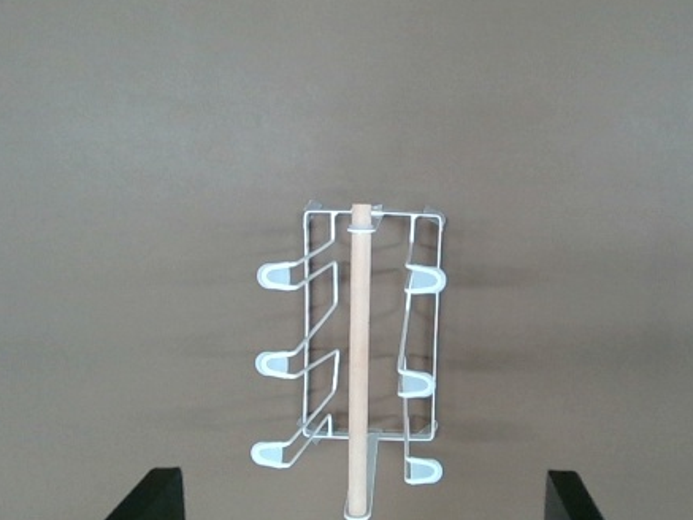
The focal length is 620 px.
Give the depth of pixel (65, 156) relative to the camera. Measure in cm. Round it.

62

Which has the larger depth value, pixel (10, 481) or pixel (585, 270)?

pixel (10, 481)

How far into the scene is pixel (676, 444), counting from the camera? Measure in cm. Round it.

59

